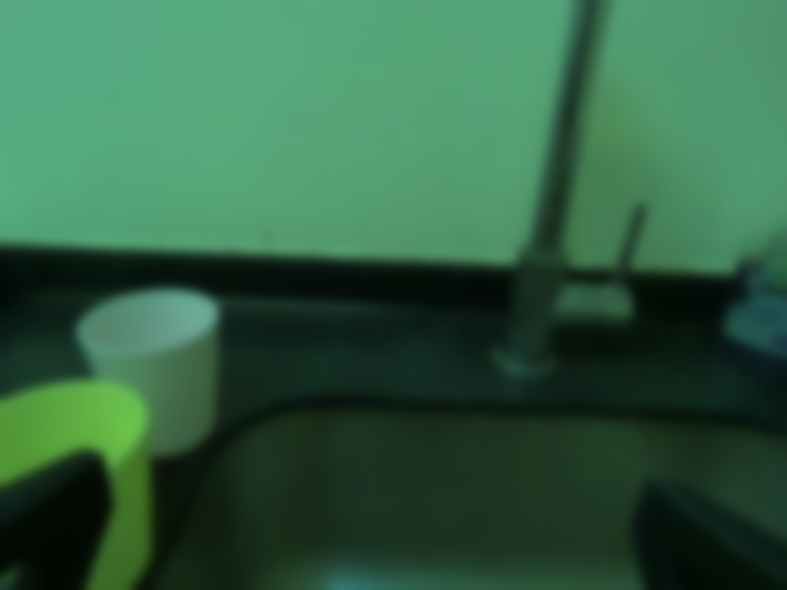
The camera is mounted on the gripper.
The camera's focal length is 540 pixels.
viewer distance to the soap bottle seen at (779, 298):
0.414 metres
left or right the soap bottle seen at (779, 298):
right
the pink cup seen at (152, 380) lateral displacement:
left by 0.122 metres
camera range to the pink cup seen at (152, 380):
0.295 metres
